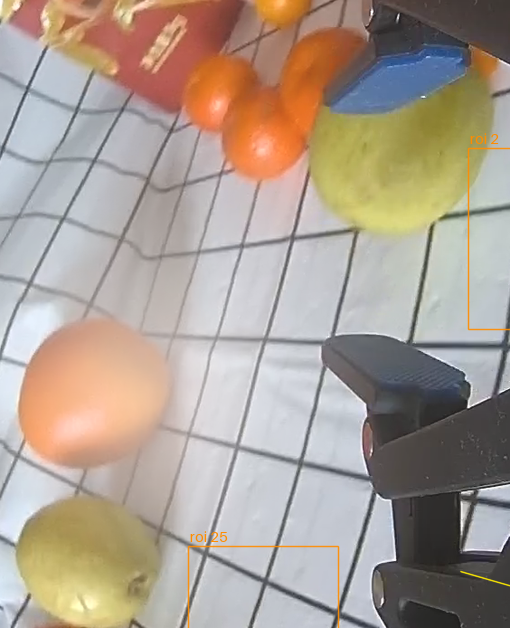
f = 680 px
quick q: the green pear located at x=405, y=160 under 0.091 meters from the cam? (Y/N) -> N
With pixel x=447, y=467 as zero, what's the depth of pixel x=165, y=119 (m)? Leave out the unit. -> 0.362
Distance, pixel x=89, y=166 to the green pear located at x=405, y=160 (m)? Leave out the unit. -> 0.267
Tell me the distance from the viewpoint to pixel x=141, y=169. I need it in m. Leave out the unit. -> 0.424
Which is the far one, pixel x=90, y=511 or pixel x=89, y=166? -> pixel x=89, y=166
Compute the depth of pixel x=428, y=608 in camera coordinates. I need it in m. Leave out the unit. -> 0.088
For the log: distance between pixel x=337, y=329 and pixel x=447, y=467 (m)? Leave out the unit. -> 0.183
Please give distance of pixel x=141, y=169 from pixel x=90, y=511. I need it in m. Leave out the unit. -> 0.229
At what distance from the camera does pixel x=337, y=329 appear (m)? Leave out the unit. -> 0.264
